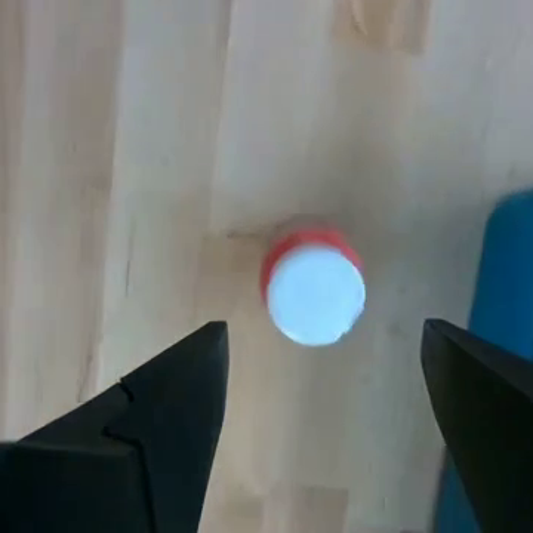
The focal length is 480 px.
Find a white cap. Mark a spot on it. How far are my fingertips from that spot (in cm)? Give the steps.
Where the fingertips would meet: pixel (337, 345), depth ≈ 10.9 cm
White cap: pixel (314, 286), depth ≈ 13.0 cm
Ahead = object depth - fingertip depth = 13.0 - 10.9 = 2.1 cm
Right of the fingertips ≈ -0.4 cm
Down from the fingertips ≈ -1.2 cm
Straight-line distance = √(ahead² + right² + down²) = √(2.1² + (-0.4)² + (-1.2)²) = 2.5 cm
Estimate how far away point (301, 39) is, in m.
0.214
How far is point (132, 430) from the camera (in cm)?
6.0
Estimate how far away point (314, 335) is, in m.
0.132
